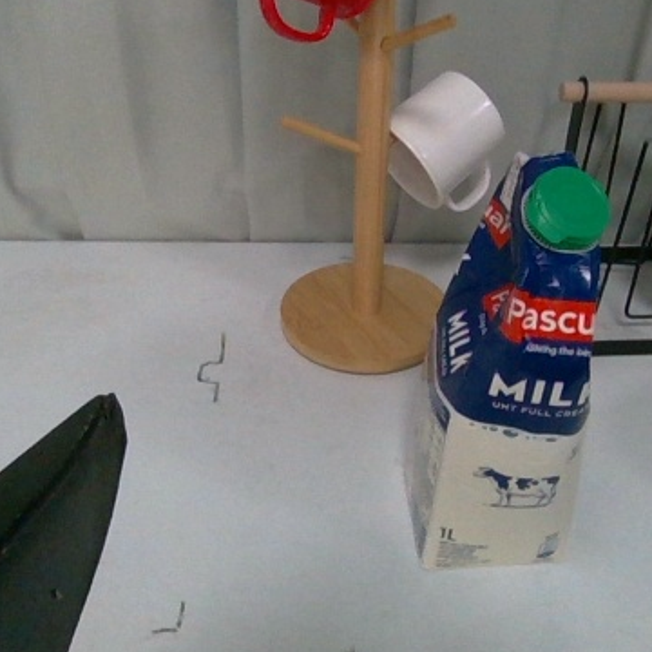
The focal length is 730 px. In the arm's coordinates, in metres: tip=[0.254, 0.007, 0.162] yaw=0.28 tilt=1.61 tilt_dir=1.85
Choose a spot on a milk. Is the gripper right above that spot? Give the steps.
Milk: at (513, 368)
Where the gripper would land: below the image
Offset right in the image ≈ 0.062 m
Offset up in the image ≈ 0.146 m
Image right, in the arm's axes = (cos(yaw), sin(yaw)) = (cos(0.28), sin(0.28)) = (0.961, 0.276)
Image up, in the arm's axes = (-sin(yaw), cos(yaw)) = (-0.276, 0.961)
Move = offset right × image right + offset up × image up = 0.062 × (0.961, 0.276) + 0.146 × (-0.276, 0.961) = (0.019, 0.157) m
New position = tip + move = (0.254, 0.007) + (0.019, 0.157) = (0.273, 0.164) m
Distance to move = √(0.019² + 0.157²) = 0.158 m
Lined up (within 0.02 m)? 0.158 ≥ 0.02, so no
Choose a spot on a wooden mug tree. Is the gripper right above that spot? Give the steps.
Wooden mug tree: at (375, 221)
Where the gripper would land: below the image
Offset right in the image ≈ 0.021 m
Offset up in the image ≈ 0.358 m
Image right, in the arm's axes = (cos(yaw), sin(yaw)) = (cos(0.28), sin(0.28)) = (0.961, 0.276)
Image up, in the arm's axes = (-sin(yaw), cos(yaw)) = (-0.276, 0.961)
Move = offset right × image right + offset up × image up = 0.021 × (0.961, 0.276) + 0.358 × (-0.276, 0.961) = (-0.079, 0.350) m
New position = tip + move = (0.254, 0.007) + (-0.079, 0.350) = (0.175, 0.357) m
Distance to move = √((-0.079)² + 0.350²) = 0.359 m
Lined up (within 0.02 m)? 0.359 ≥ 0.02, so no
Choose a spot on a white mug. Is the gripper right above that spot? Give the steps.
White mug: at (448, 134)
Where the gripper would land: below the image
Offset right in the image ≈ 0.064 m
Offset up in the image ≈ 0.364 m
Image right, in the arm's axes = (cos(yaw), sin(yaw)) = (cos(0.28), sin(0.28)) = (0.961, 0.276)
Image up, in the arm's axes = (-sin(yaw), cos(yaw)) = (-0.276, 0.961)
Move = offset right × image right + offset up × image up = 0.064 × (0.961, 0.276) + 0.364 × (-0.276, 0.961) = (-0.039, 0.367) m
New position = tip + move = (0.254, 0.007) + (-0.039, 0.367) = (0.215, 0.374) m
Distance to move = √((-0.039)² + 0.367²) = 0.369 m
Lined up (within 0.02 m)? 0.369 ≥ 0.02, so no
